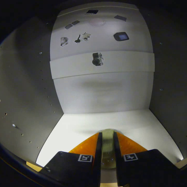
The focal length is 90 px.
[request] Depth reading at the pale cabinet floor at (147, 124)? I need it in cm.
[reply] roughly 18.7cm
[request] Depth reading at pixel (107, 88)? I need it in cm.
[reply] roughly 25.7cm
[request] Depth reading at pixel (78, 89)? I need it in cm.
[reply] roughly 27.2cm
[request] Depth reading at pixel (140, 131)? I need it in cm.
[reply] roughly 17.2cm
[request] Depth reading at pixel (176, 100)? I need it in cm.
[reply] roughly 12.0cm
